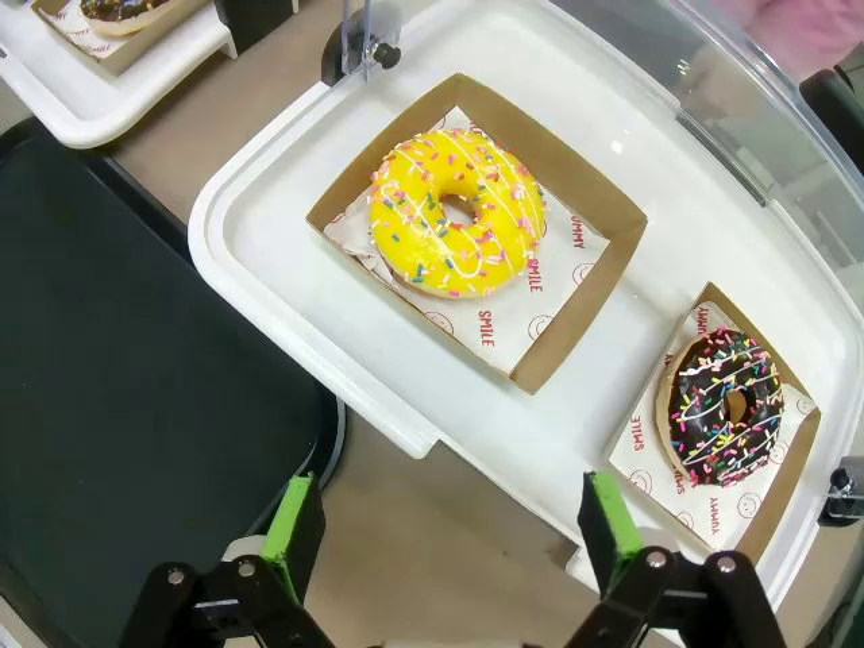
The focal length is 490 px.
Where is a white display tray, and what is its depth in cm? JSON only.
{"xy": [257, 250], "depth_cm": 24.7}
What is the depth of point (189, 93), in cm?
26.9
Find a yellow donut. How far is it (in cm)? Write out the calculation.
Position in the image: (451, 259)
Edge pixels: (382, 164), (525, 265)
Size in the image = √((525 − 382)² + (265 − 164)²) = 175 px
Actual size ≈ 8.9 cm
Depth = focal length × actual size ÷ size in the image = 490 × 8.9 ÷ 175 = 24.9 cm
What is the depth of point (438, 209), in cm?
23.5
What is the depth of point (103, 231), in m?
0.25
